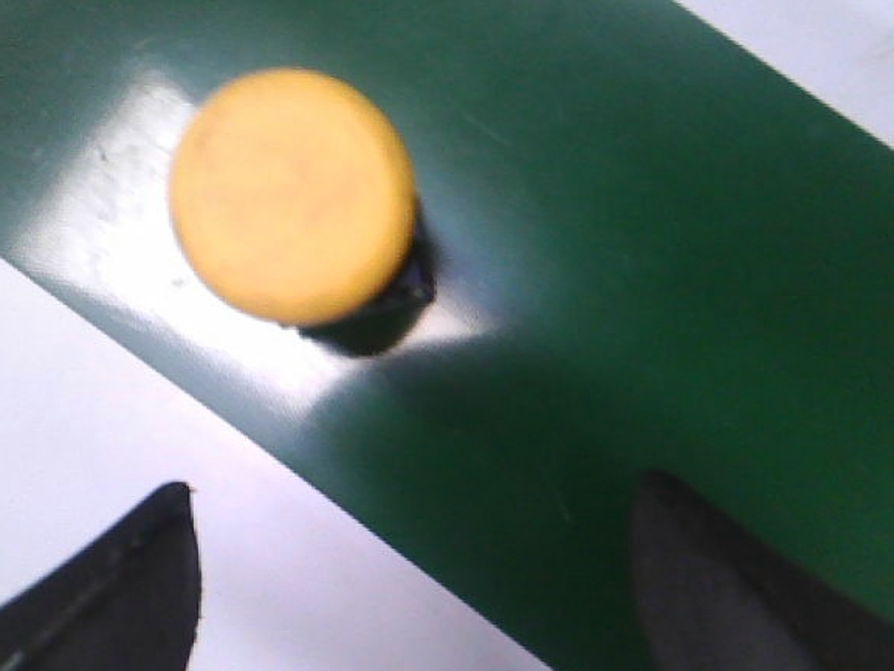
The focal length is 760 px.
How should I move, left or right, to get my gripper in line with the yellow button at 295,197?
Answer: The answer is left.
